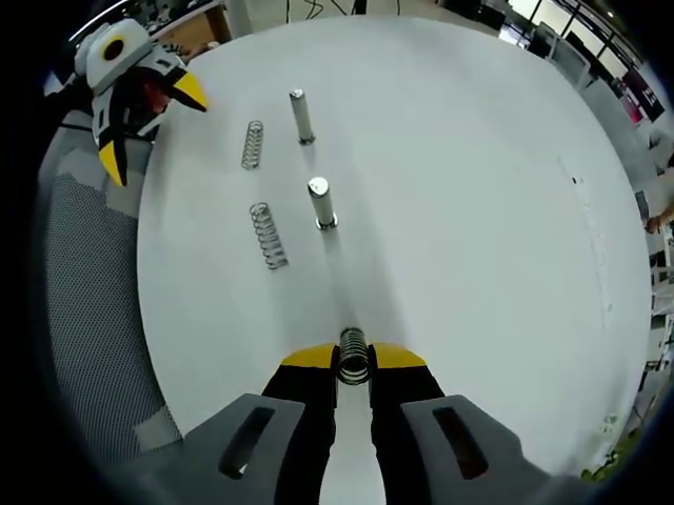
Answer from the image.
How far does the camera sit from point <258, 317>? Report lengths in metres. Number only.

0.153

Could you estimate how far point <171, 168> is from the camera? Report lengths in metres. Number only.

0.187

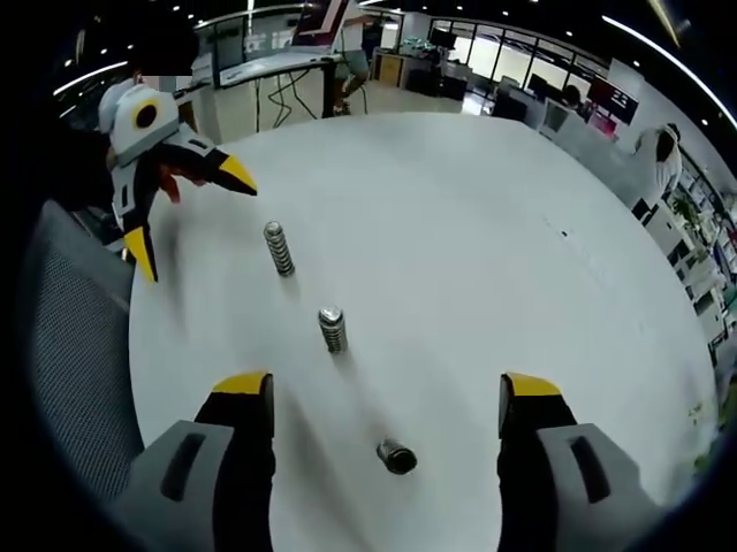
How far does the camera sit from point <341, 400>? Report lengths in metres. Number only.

0.154

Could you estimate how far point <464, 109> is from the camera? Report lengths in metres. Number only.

3.192

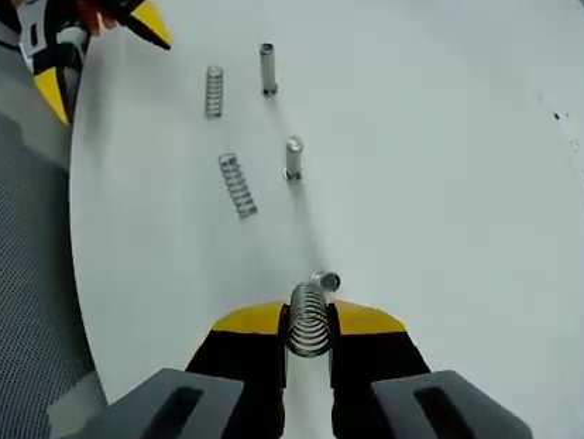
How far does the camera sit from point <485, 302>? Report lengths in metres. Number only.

0.220

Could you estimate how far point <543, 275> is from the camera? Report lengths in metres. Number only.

0.225

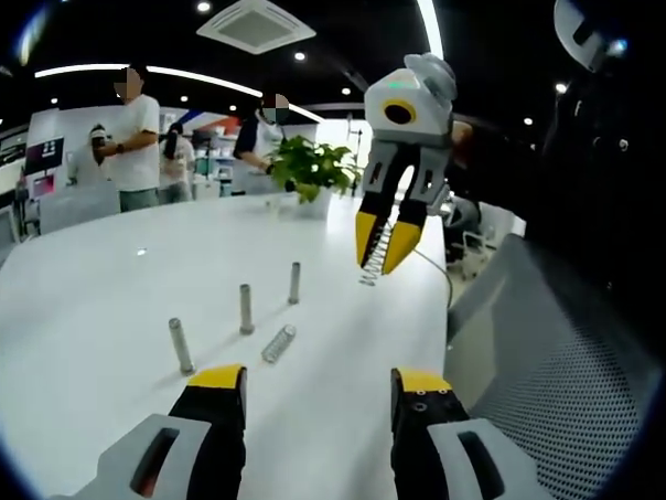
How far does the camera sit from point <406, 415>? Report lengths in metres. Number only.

0.065

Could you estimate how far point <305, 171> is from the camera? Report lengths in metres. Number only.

0.830

